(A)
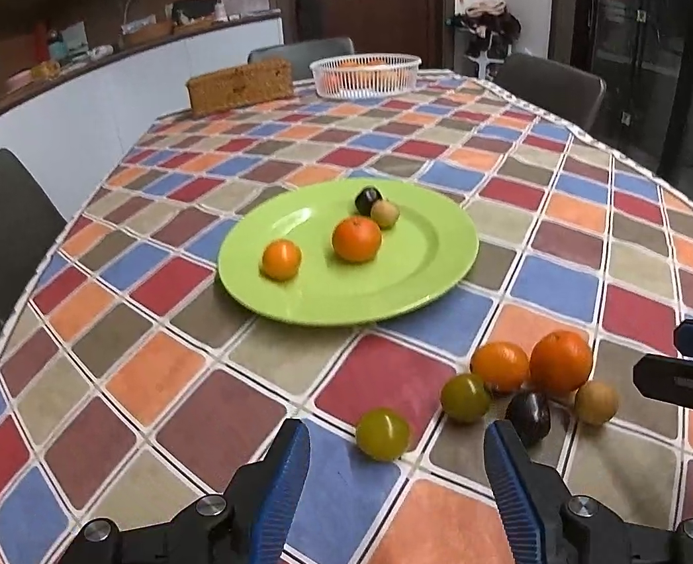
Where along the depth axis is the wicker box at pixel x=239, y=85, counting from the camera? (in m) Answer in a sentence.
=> Relative to the camera, the wicker box at pixel x=239, y=85 sits at a depth of 0.871 metres.
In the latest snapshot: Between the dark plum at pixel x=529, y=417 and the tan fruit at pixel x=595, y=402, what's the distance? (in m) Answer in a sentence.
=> The 3D distance between the dark plum at pixel x=529, y=417 and the tan fruit at pixel x=595, y=402 comes to 0.040 metres.
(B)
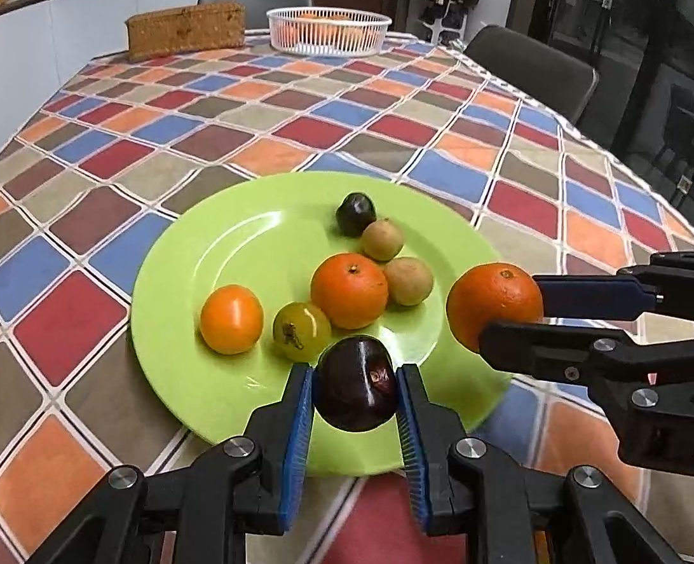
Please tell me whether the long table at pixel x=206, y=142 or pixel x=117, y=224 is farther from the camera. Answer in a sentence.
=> As for the long table at pixel x=206, y=142 and pixel x=117, y=224, the farther away is the long table at pixel x=206, y=142.
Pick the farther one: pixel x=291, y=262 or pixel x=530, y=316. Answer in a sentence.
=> For pixel x=291, y=262 versus pixel x=530, y=316, the deeper object is pixel x=291, y=262.
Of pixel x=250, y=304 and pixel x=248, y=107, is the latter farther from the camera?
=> yes
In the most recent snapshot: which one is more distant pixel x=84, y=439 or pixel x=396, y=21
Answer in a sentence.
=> Between pixel x=84, y=439 and pixel x=396, y=21, the more distant from the lens is pixel x=396, y=21.
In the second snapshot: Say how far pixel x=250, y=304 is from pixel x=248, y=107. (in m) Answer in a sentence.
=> In the real scene, pixel x=250, y=304 and pixel x=248, y=107 are separated by 0.343 metres, point to point.
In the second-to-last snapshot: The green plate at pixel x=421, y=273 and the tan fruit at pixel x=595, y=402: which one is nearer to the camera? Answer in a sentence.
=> Checking the green plate at pixel x=421, y=273 against the tan fruit at pixel x=595, y=402, the one with less depth is the tan fruit.
